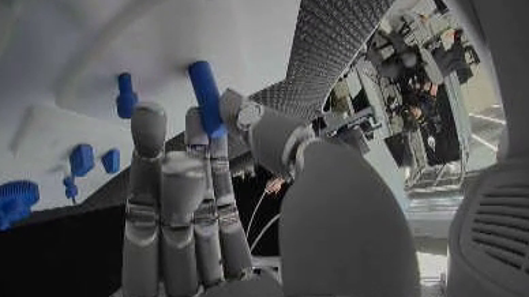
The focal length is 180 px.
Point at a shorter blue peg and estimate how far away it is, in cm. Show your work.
Location: (124, 93)
Edge pixels: (127, 72), (127, 119)
Size in the image = 119 − 72 = 47 px
Actual size ≈ 2.3 cm
Depth = focal length × actual size ÷ size in the image = 180 × 2.3 ÷ 47 = 8.8 cm
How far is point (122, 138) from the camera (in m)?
0.148
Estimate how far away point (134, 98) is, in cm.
8.6
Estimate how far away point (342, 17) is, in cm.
14.2
